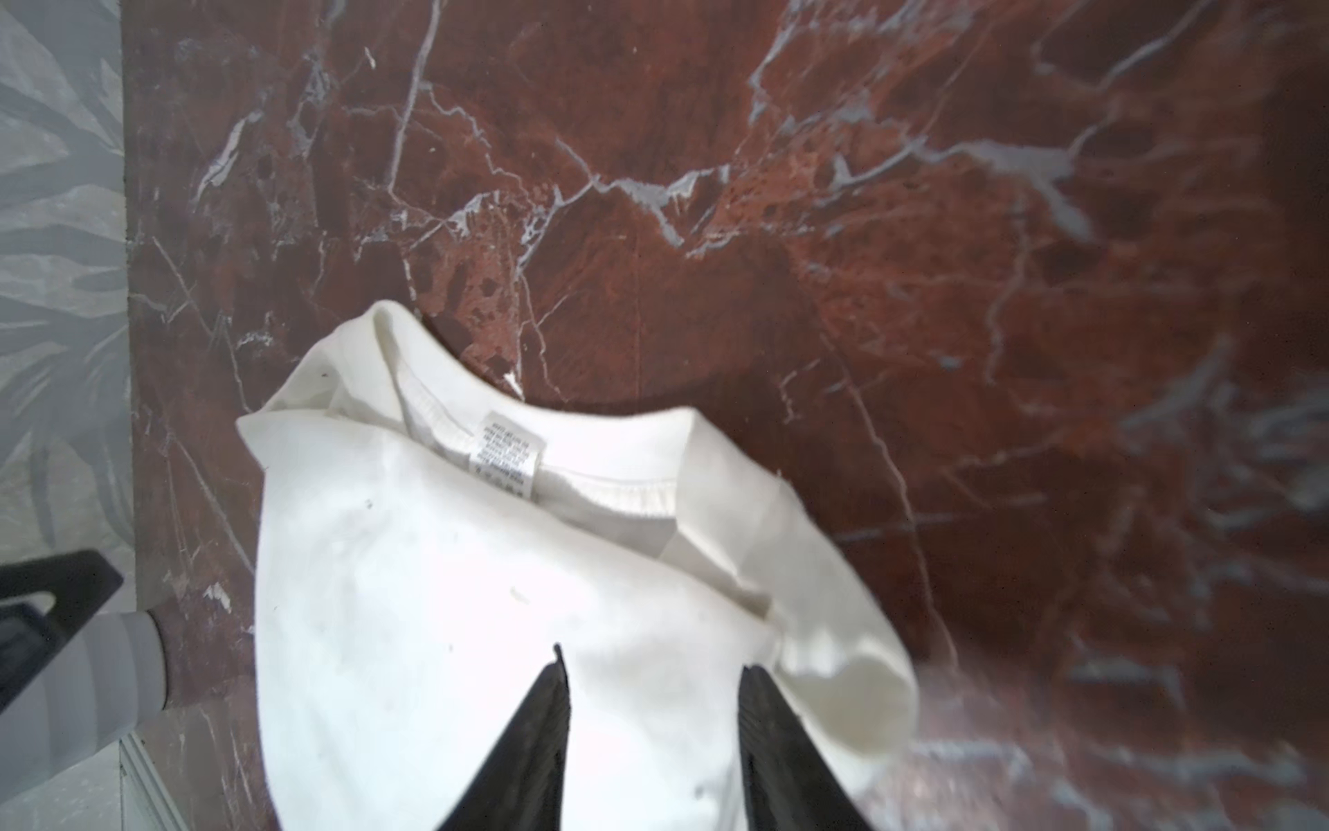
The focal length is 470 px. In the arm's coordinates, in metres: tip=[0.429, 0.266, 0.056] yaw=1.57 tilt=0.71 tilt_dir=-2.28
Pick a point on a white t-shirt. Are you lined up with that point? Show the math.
White t-shirt: at (662, 561)
Going straight down, the gripper lands at: (694, 636)
Offset right in the image: about -0.013 m
Offset up in the image: about 0.014 m
Image right, in the arm's axes = (cos(yaw), sin(yaw)) = (cos(1.57), sin(1.57)) = (0.001, 1.000)
Image up, in the arm's axes = (-sin(yaw), cos(yaw)) = (-1.000, 0.001)
Move = offset right * image right + offset up * image up = -0.013 * (0.001, 1.000) + 0.014 * (-1.000, 0.001) = (-0.014, -0.013) m
New position = tip + move = (0.429, 0.266) + (-0.014, -0.013) = (0.415, 0.253) m
Length of the move = sqrt((-0.014)^2 + (-0.013)^2) = 0.019 m
Lined up (within 0.02 m)? 0.019 < 0.02, so yes
